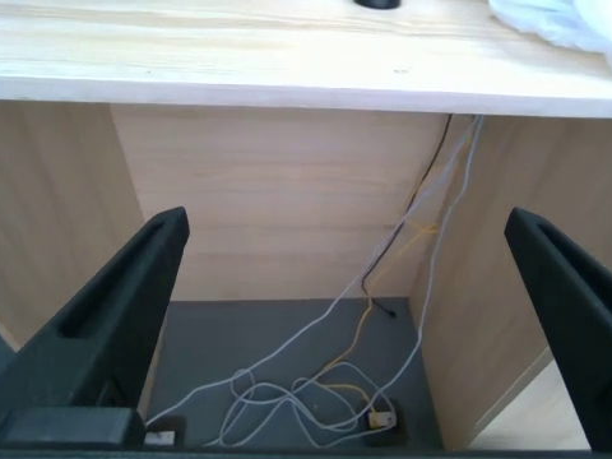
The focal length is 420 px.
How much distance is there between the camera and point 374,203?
103.5 centimetres

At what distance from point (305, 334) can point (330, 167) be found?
1.703 ft

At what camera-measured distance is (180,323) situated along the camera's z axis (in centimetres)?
123.5

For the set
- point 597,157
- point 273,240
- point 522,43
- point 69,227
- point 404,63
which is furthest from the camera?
point 273,240

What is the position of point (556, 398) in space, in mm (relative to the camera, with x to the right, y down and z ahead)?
(456, 308, 747)

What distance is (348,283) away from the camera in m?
1.256

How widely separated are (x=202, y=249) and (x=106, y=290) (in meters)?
1.055

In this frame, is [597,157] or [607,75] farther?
[597,157]

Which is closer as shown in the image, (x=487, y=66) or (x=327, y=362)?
(x=487, y=66)

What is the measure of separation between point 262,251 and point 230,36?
83.1 cm

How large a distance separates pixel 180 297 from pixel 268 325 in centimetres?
28.0

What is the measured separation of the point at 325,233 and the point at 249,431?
53.2cm

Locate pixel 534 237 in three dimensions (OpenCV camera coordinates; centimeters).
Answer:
(6.5, 0.2, 11.8)

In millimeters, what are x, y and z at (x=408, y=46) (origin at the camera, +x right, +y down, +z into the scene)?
(86, -153, 353)

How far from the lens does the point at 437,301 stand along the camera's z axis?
3.521ft

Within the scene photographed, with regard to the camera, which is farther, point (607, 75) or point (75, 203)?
point (75, 203)

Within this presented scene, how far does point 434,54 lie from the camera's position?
344mm

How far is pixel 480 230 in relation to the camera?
86.5cm

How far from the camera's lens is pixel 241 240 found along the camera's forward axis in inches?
43.67

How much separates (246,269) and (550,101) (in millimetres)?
979

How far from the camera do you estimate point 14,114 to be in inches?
22.28

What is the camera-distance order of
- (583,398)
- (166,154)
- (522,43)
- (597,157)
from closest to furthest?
(583,398) < (522,43) < (597,157) < (166,154)

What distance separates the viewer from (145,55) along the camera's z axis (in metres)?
0.303
